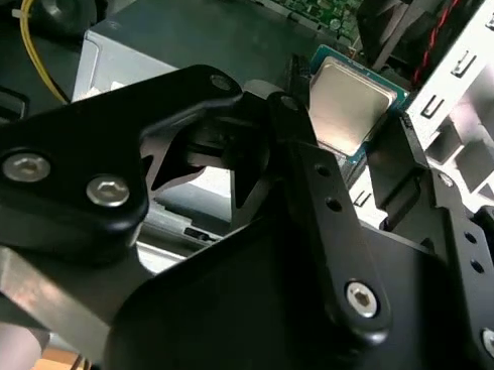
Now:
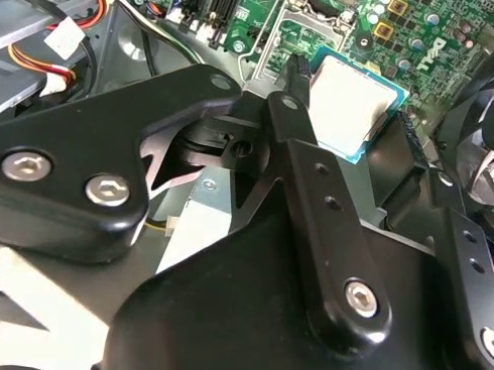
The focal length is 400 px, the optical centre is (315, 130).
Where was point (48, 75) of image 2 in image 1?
out of view
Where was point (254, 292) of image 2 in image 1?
on the gripper
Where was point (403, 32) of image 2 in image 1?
out of view
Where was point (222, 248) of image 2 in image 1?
on the gripper
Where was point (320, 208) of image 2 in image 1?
on the gripper
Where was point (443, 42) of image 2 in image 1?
out of view
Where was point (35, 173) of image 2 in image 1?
on the gripper
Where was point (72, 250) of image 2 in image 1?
on the gripper
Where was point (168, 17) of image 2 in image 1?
out of view
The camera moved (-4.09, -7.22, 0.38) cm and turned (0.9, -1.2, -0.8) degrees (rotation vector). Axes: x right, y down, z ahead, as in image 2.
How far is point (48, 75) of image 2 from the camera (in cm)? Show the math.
Match in image 1: out of view, so can't triangulate
Estimated depth ≈ 23.6 cm
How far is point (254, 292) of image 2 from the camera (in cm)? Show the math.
Match in image 1: it moves with the camera, so can't triangulate
Estimated depth ≈ 6.3 cm
